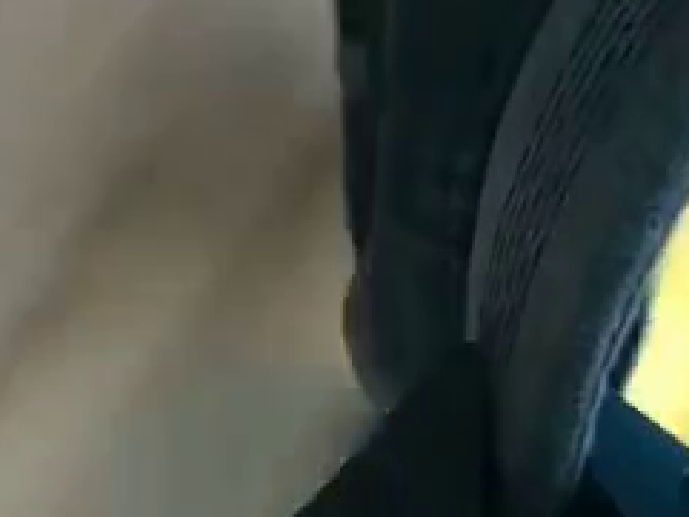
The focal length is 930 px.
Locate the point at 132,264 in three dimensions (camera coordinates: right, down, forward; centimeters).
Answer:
(-5.9, 0.1, 27.2)

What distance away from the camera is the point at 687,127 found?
77 millimetres

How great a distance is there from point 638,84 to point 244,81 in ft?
0.760

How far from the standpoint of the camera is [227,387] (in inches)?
11.56

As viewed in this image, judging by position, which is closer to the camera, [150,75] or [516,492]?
[516,492]

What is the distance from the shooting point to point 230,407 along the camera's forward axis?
0.965 feet

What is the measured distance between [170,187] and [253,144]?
34 mm

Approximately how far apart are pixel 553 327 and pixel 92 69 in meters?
0.210

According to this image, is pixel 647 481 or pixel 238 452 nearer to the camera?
pixel 647 481

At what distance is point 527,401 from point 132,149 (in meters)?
0.206

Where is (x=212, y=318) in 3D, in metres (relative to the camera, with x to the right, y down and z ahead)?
(-0.039, 0.018, 0.291)

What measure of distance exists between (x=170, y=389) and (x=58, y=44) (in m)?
0.103

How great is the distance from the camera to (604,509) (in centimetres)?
6.8

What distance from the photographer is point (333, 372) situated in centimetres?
32.3

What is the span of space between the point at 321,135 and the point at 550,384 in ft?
0.804

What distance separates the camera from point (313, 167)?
0.319 metres

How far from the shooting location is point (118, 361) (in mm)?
269

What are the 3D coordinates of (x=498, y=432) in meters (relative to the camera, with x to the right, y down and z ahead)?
(0.015, 0.017, 0.088)

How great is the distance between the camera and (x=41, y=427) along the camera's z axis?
253 millimetres

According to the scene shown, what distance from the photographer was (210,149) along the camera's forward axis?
0.292 metres
